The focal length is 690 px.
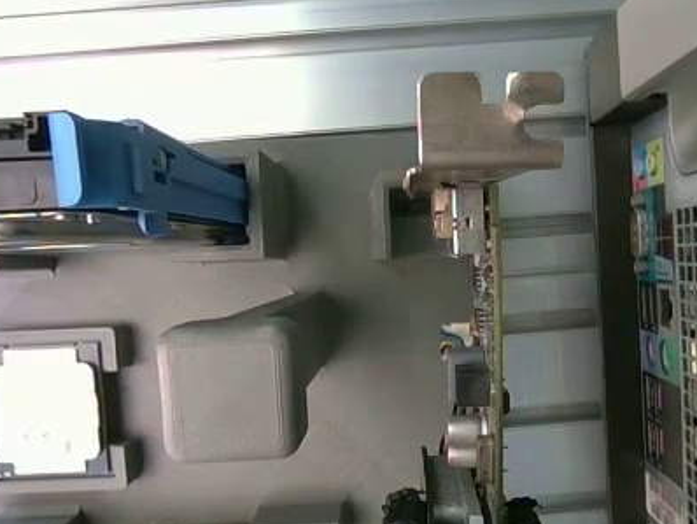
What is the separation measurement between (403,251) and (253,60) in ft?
0.327

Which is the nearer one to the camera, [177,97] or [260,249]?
[260,249]

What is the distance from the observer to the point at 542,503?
0.927ft

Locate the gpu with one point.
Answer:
(471, 363)

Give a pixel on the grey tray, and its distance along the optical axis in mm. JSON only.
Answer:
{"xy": [338, 468], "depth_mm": 285}

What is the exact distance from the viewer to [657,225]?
23.8 centimetres

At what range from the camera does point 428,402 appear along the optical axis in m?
0.281

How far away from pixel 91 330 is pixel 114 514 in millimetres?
80

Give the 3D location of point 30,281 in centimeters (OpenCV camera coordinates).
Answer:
(-12.8, 0.8, 29.4)

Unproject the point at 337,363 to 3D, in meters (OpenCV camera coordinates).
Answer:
(-0.004, 0.042, 0.285)

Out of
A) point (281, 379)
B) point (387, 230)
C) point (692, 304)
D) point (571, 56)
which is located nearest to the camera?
point (281, 379)

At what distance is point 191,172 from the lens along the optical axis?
19.0cm

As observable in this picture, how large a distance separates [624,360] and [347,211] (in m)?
0.126

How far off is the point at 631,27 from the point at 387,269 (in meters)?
0.126

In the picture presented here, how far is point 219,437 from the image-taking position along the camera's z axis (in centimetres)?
14.4

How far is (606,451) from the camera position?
26.5 cm

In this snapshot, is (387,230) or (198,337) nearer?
(198,337)

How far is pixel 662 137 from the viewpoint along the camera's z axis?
230mm

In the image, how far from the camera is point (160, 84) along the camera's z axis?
295mm
